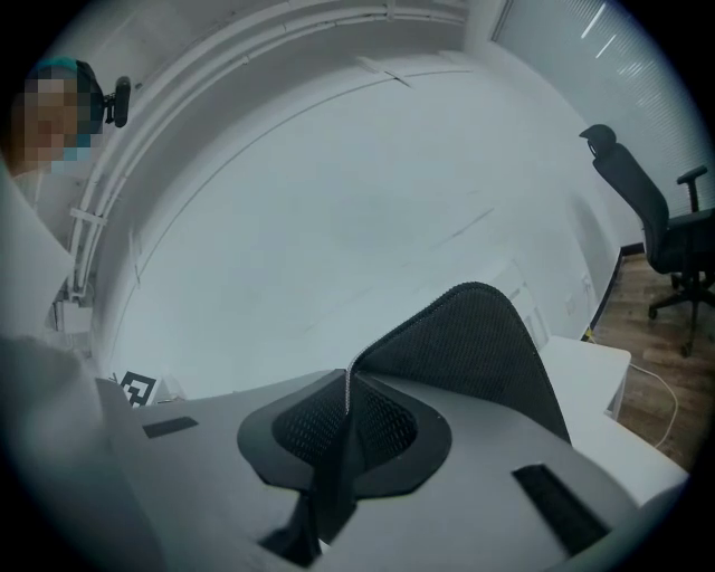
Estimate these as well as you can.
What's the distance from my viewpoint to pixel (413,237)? 61.4 centimeters
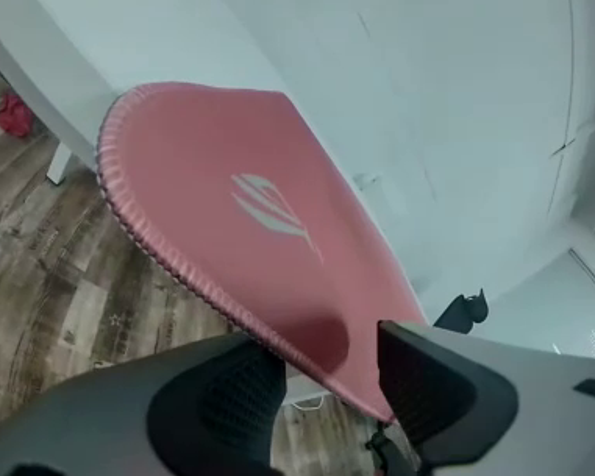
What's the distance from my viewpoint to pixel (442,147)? 86.2 centimeters
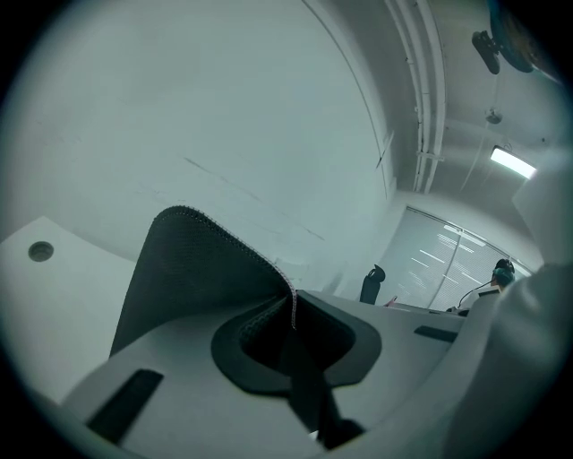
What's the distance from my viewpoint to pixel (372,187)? 125.1 centimeters
